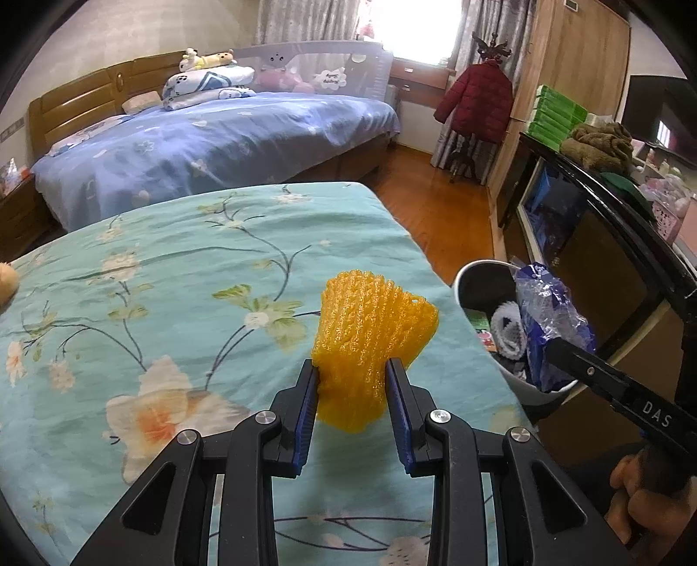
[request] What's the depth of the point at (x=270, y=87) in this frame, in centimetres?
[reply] 157.5
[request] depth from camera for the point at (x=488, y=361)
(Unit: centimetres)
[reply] 19.7
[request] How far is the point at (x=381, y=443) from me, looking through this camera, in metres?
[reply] 0.144
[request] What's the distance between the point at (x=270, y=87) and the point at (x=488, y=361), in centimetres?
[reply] 234.9
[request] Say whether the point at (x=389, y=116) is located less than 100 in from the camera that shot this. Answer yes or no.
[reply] Yes
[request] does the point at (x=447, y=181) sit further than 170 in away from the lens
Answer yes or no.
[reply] No
